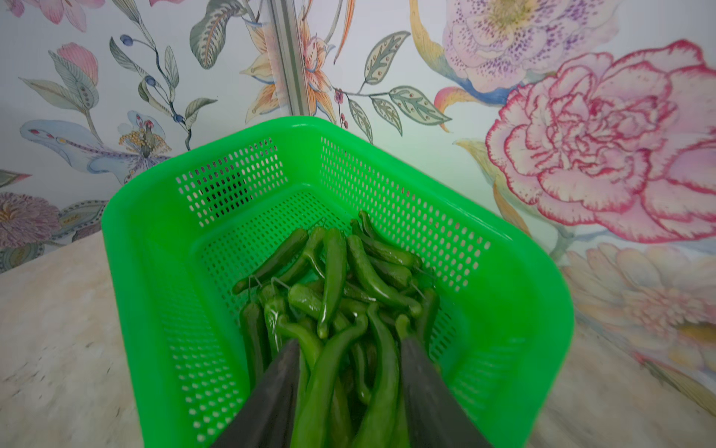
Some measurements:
[request] Between the loose peppers seen at (333, 272) and the green basket seen at (147, 272), which lies closer to the gripper fingers? Tell me briefly.
[reply] The answer is the loose peppers.
